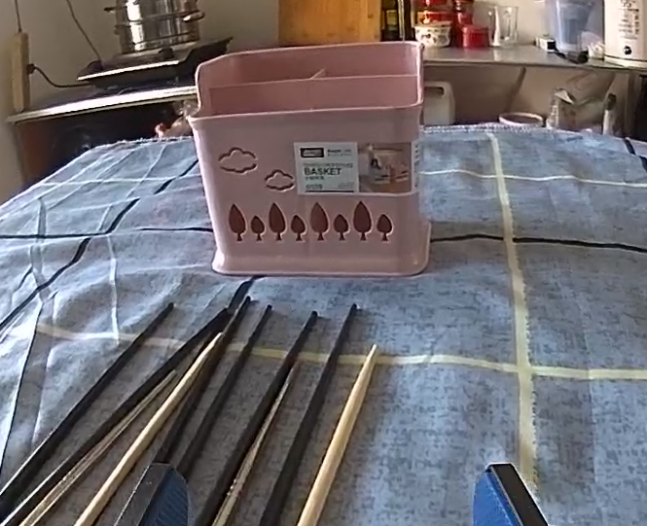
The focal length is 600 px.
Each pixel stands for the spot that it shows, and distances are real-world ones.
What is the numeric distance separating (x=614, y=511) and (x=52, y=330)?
1.081 feet

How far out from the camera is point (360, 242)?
0.388 meters

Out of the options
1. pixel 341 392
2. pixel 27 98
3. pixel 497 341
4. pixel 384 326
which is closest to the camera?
pixel 341 392

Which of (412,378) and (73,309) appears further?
(73,309)

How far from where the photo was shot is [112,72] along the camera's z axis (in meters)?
1.463

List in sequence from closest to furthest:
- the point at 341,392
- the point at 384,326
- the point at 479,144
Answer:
the point at 341,392, the point at 384,326, the point at 479,144

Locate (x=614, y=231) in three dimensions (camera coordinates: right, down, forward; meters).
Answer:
(0.219, -0.028, 0.416)

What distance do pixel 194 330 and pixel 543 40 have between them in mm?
1496

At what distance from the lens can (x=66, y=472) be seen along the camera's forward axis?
24.1 cm

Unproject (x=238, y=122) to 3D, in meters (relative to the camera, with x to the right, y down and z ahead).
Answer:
(-0.052, -0.088, 0.363)

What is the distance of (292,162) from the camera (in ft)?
1.214

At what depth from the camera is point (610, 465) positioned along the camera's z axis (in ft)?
0.716

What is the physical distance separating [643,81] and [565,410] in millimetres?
1625

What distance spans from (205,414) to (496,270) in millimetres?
204

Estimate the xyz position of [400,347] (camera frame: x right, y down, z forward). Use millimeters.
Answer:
(40, 44, 308)

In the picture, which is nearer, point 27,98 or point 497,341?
point 497,341

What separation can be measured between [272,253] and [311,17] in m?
1.465

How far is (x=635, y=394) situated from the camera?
0.821ft

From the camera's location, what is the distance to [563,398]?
257 millimetres

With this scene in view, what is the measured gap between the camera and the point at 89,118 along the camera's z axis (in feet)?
5.417

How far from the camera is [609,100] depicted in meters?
1.494

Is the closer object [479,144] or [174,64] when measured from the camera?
[479,144]

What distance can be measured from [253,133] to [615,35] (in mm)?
1162
